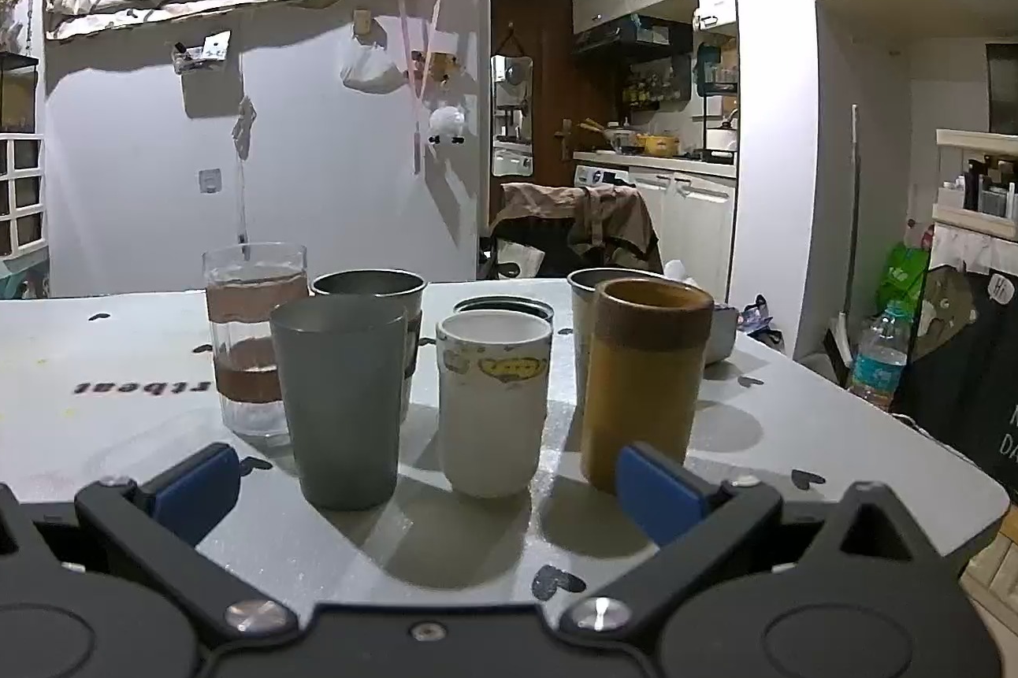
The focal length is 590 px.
Shifting the white paper cup at 492,354 onto where the grey tumbler at 339,347 is means going, along the camera's axes, 7.7 centimetres left, 0.4 centimetres up and 0.5 centimetres back.
In the image, the grey tumbler is, relative to the plastic bottle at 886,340, on the left.
toward the plastic bottle, the camera-relative depth direction for the white paper cup: farther
